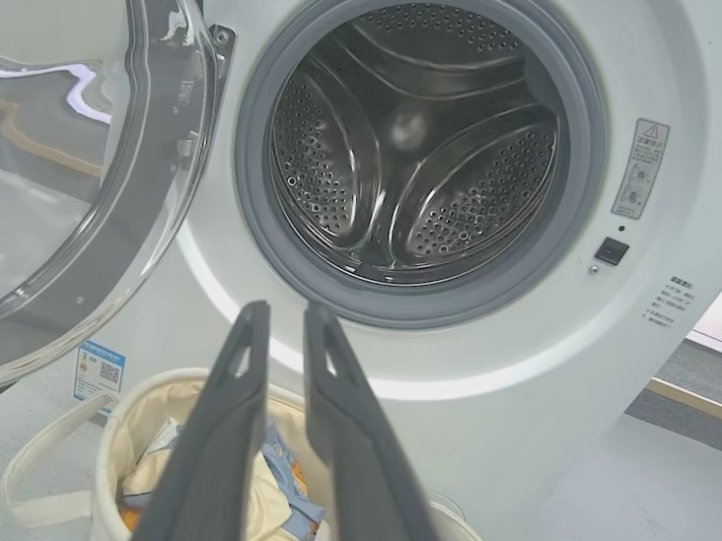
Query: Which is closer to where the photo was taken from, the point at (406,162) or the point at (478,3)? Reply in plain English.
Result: Between the point at (406,162) and the point at (478,3), the one closer to the camera is the point at (478,3).
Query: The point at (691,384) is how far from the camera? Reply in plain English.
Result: The distance between the lens and the point at (691,384) is 1.263 metres.
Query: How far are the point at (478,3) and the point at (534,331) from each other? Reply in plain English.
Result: The vector from the point at (478,3) to the point at (534,331) has a length of 0.313 metres.
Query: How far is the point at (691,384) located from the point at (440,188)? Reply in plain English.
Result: In the real scene, the point at (691,384) and the point at (440,188) are separated by 0.889 metres, point to point.
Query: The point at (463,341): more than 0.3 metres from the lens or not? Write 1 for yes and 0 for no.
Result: 1
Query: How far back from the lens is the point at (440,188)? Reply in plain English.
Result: Seen from the camera, the point at (440,188) lies at a depth of 0.827 metres.
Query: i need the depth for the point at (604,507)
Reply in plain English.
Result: From the lens, the point at (604,507) is about 0.929 metres away.
